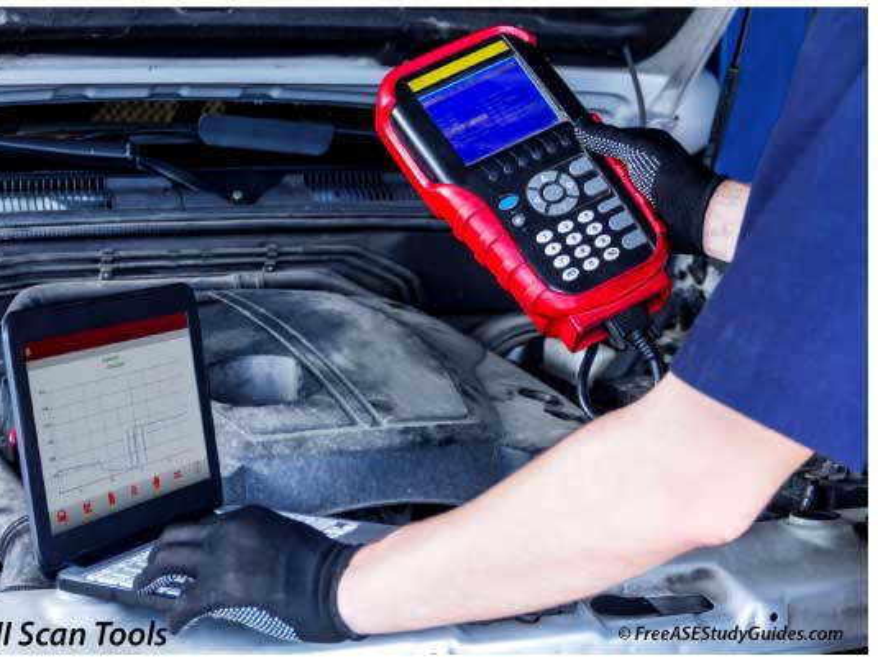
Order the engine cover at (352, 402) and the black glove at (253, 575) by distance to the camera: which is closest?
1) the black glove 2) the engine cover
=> 1
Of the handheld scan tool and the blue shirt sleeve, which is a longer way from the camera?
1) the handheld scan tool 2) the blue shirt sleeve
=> 1
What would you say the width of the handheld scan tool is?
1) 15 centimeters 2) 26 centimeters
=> 1
